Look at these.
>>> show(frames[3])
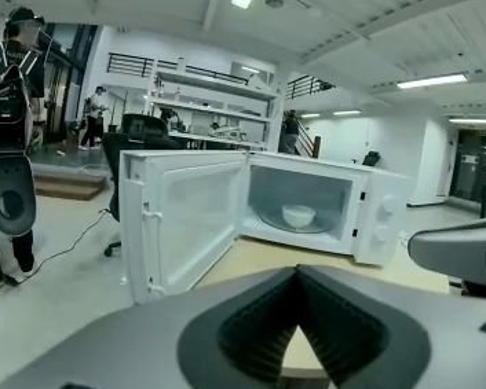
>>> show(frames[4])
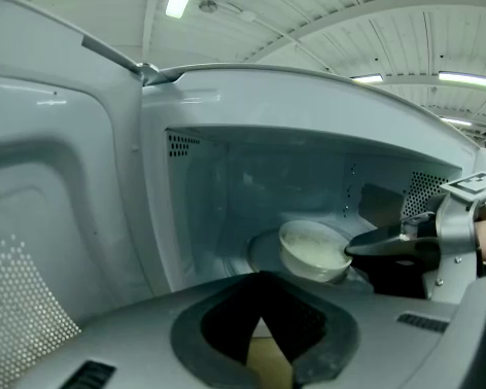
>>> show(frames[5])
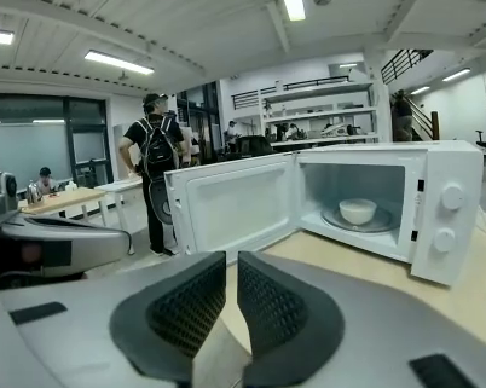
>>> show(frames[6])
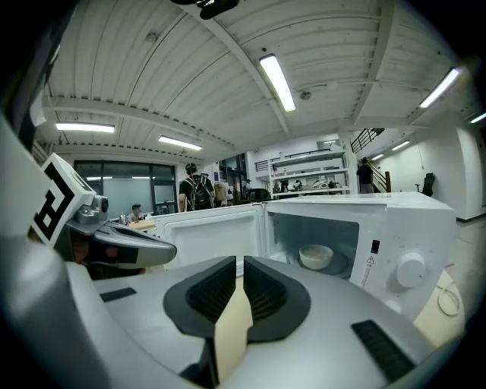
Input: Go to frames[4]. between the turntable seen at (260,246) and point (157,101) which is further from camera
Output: The turntable seen at (260,246)
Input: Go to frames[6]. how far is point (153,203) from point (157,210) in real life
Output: Approx. 0.31 metres
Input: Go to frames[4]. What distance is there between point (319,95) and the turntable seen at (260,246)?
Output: Approx. 0.24 metres
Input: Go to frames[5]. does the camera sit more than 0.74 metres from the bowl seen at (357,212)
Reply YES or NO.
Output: NO
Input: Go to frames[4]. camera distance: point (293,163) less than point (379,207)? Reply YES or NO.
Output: NO
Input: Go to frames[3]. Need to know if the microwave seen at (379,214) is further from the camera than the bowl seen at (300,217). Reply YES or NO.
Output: NO
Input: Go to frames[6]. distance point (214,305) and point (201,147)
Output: Approx. 3.48 metres
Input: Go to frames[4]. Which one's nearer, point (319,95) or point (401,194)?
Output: Point (319,95)
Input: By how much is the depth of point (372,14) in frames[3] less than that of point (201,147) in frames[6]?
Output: 1.31 metres
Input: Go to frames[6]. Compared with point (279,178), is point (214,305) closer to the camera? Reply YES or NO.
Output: YES
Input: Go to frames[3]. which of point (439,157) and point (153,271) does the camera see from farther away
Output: Point (439,157)
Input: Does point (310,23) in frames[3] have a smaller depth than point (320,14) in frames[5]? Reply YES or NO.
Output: NO
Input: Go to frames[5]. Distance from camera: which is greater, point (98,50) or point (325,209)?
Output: Point (98,50)
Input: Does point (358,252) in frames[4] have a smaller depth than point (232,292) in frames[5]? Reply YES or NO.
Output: YES
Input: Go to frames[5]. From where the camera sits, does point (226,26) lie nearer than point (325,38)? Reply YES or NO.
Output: YES
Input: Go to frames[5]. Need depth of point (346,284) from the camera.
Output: Approx. 0.07 metres
